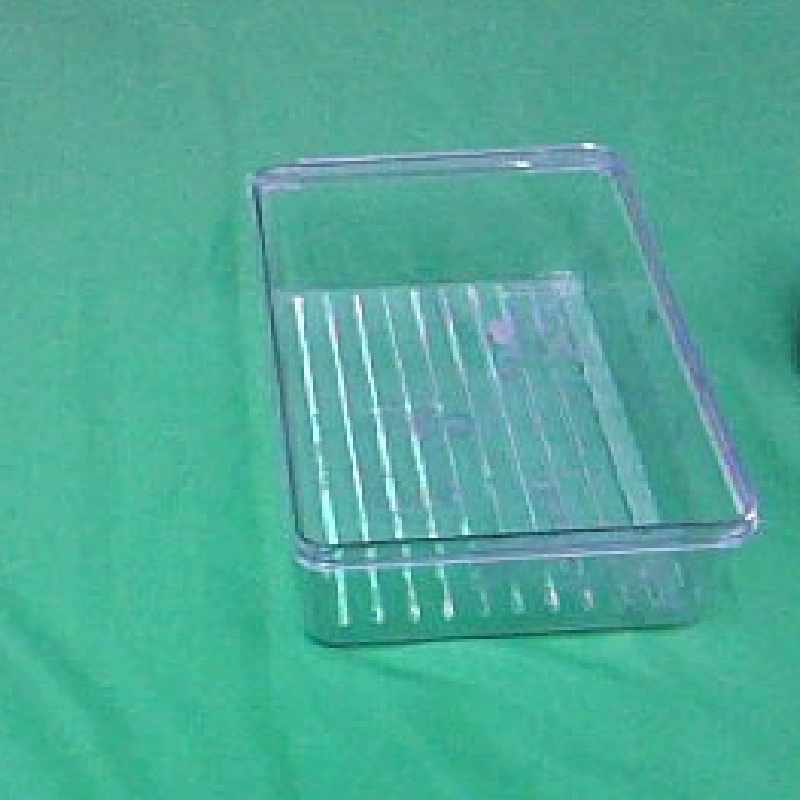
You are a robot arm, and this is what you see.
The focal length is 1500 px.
How wide does the tray measure?
14.1 centimetres

